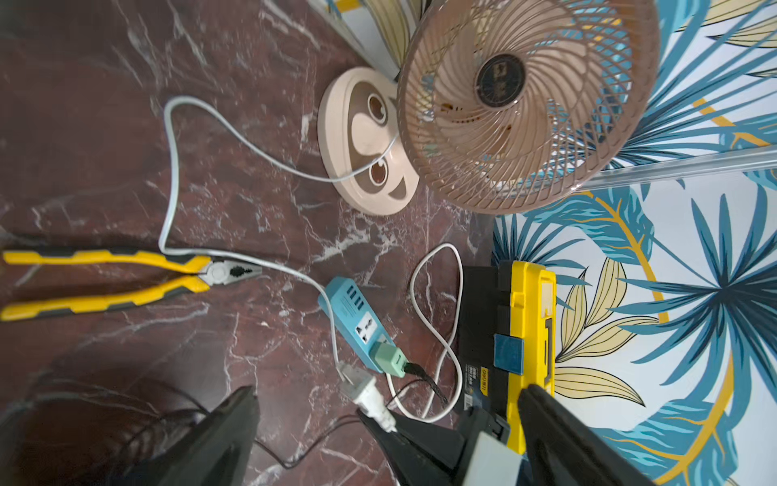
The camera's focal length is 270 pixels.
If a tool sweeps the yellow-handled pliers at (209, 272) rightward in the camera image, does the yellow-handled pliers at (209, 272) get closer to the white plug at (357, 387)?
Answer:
yes
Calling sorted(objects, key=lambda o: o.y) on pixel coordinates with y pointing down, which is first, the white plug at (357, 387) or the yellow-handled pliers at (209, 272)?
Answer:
the yellow-handled pliers
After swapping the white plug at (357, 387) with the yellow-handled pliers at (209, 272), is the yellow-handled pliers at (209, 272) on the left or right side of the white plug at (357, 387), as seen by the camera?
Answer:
right
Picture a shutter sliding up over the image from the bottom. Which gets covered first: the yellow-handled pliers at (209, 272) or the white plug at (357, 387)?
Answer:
the white plug
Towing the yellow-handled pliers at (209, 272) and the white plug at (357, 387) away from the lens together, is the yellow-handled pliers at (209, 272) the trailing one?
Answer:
no
